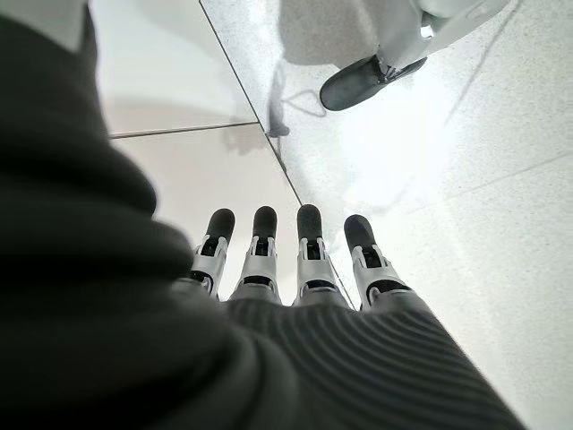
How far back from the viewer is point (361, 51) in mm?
473

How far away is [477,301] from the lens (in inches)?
21.80

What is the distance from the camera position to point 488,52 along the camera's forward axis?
0.427 m

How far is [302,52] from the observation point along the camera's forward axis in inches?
19.45

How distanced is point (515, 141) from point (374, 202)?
0.251 metres

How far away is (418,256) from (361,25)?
0.457m

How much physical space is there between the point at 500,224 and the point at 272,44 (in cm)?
55.5

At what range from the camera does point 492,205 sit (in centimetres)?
49.7

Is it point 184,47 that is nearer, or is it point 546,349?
point 184,47

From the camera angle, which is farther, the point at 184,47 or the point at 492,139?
the point at 492,139

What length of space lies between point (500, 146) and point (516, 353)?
0.451m

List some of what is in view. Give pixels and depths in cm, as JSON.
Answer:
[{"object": "floor", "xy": [430, 179], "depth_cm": 51.0}]

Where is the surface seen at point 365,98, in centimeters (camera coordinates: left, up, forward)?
(-18.7, 21.7, 48.2)

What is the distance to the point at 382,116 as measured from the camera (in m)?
0.496

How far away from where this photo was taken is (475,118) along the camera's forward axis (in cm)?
46.2

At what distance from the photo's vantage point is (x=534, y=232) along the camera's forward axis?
0.491 meters

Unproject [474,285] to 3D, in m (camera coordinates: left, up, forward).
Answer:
(-0.439, -0.141, 0.547)

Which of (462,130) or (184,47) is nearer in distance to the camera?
(184,47)
